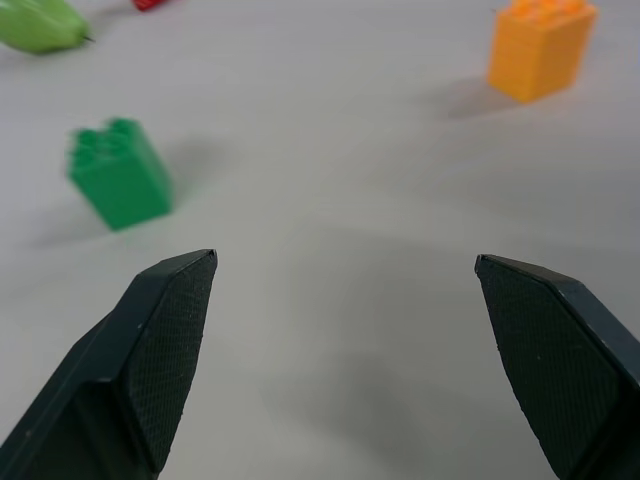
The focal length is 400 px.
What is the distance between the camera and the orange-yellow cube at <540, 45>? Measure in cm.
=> 20.7 centimetres
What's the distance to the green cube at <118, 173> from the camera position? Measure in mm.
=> 192 millimetres
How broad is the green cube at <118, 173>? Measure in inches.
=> 1.7 inches
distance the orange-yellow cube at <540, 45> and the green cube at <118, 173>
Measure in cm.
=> 22.8 centimetres
